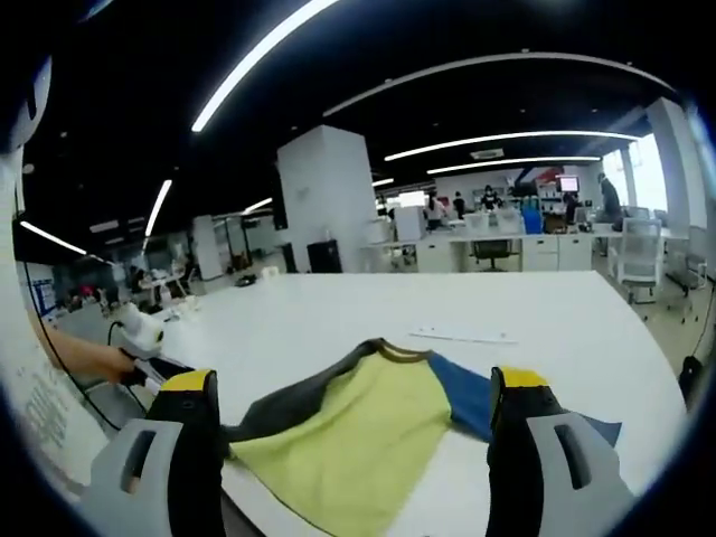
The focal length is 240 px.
What's the distance from my viewpoint to the point at (340, 310)?
From where the picture was taken, the point at (340, 310) is about 35.4 inches away.
depth of the point at (248, 410)
Looking through the camera, the point at (248, 410) is about 14.2 inches away.
How far away does the point at (180, 331) sit from the point where this was shot?
The point at (180, 331) has a depth from the camera of 34.5 inches.
